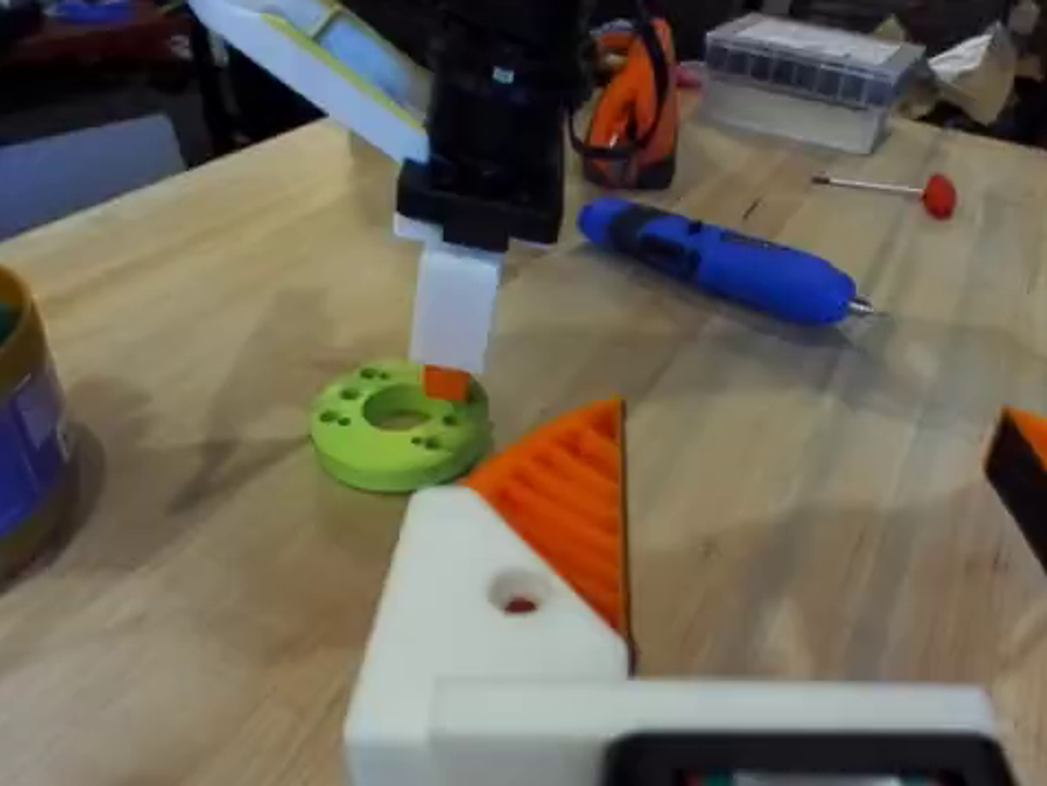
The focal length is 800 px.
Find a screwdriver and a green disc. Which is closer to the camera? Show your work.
Screwdriver: at (771, 277), depth ≈ 52.0 cm
Green disc: at (400, 442), depth ≈ 38.8 cm
Comparison: 38.8 < 52.0
Closer: green disc
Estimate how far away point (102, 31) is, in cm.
130.5
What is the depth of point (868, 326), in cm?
54.7
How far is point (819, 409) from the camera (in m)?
0.468
